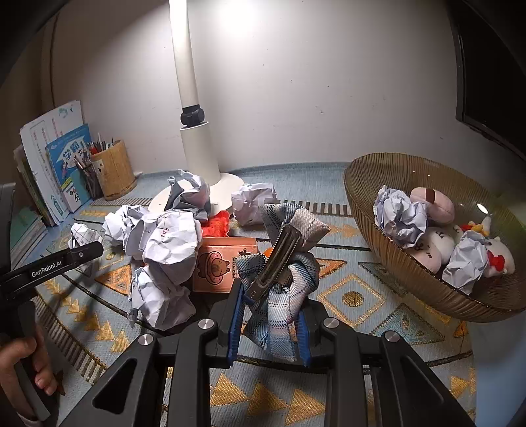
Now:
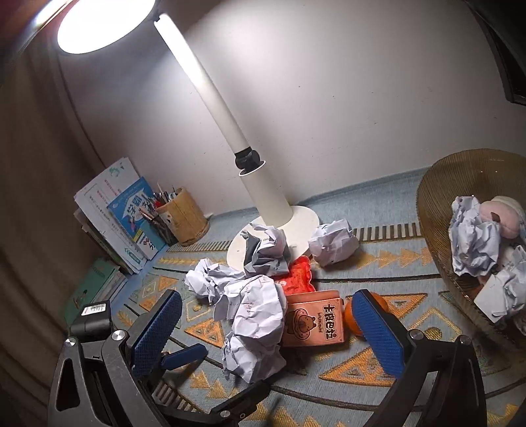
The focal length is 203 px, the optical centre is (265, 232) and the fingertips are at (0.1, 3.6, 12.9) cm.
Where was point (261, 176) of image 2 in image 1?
[201, 134]
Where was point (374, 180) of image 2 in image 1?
[307, 163]
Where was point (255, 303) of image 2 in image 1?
[171, 229]
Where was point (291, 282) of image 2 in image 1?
[208, 231]
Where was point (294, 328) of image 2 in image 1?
[206, 272]
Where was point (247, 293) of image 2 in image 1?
[164, 218]
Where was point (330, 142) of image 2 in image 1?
[275, 120]
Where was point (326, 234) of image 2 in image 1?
[250, 190]
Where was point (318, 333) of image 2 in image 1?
[231, 279]
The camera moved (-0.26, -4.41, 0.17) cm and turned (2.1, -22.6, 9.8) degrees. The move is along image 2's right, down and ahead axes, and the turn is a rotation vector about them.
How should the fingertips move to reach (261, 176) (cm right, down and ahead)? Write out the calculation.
Same point in image 1: (201, 134)
Lens distortion: too large to triangulate
Depth by eye ~ 28.3 cm
Right of the camera ~ -0.5 cm
Down from the camera ~ -8.1 cm
From the fingertips = (right, down, depth) - fingertips = (-0.5, -8.1, 28.3) - (0.1, 3.6, 12.9) = (-0.6, -11.7, 15.4) cm
Between the fingers? no
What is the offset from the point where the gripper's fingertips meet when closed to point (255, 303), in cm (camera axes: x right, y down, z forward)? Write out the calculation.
Same point in image 1: (171, 229)
Lens distortion: small
Without the rotation = (171, 229) rotated by (-2.1, 22.6, -9.8) degrees = (258, 245)
Shift in y = 245 - 303 = -58 px
Pixels from centre = 245 - 232 = 13 px
Depth = (focal length * move down - pixels from centre * move ahead) / shift = (203 * (-4.41) - 13 * 0.17) / (-58) = (-895.23 - 2.21) / (-58) = -897.44 / (-58) = 15.5 cm
Right of the camera ~ -0.8 cm
Down from the camera ~ 5.7 cm
From the fingertips = (right, down, depth) - fingertips = (-0.8, 5.7, 15.5) - (0.1, 3.6, 12.9) = (-0.9, 2.1, 2.6) cm
Between the fingers? no
